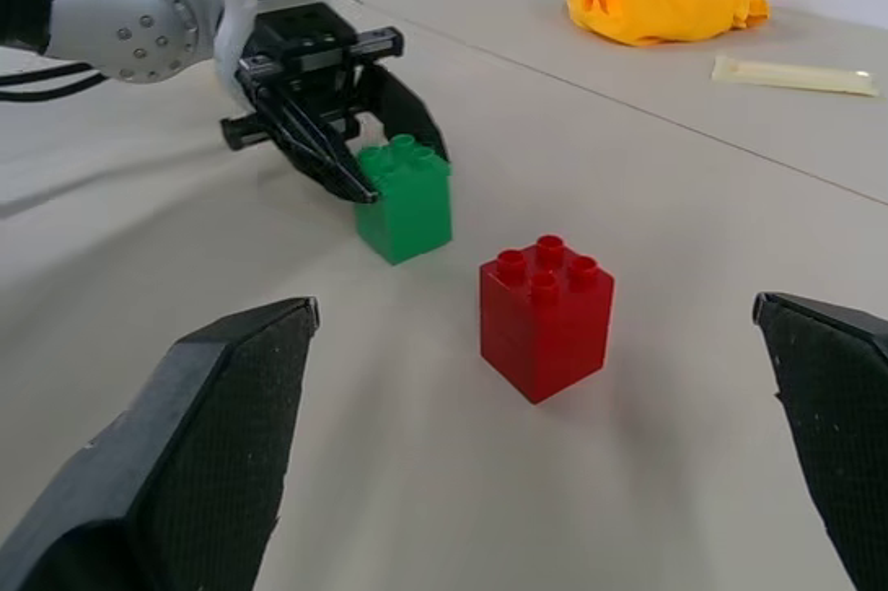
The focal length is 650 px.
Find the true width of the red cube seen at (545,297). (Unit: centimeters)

About 4.4 cm.

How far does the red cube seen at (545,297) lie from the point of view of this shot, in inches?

About 7.9 in.

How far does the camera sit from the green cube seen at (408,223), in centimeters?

About 27.7 cm.

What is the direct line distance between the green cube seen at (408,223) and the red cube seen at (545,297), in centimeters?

About 9.9 cm.

